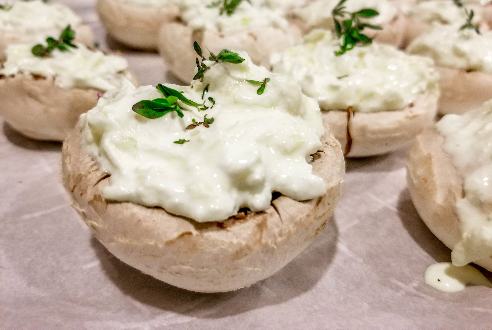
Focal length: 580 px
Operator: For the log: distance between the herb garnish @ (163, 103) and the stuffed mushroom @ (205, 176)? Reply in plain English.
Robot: The distance is about 1.7 cm.
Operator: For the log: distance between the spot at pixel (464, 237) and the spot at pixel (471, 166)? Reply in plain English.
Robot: The distance is about 1.5 cm.
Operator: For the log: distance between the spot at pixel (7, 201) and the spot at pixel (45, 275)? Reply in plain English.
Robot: The distance is about 2.7 cm.
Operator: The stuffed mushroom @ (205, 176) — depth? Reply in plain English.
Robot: 9.8 cm.
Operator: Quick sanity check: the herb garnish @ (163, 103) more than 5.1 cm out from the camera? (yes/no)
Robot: yes
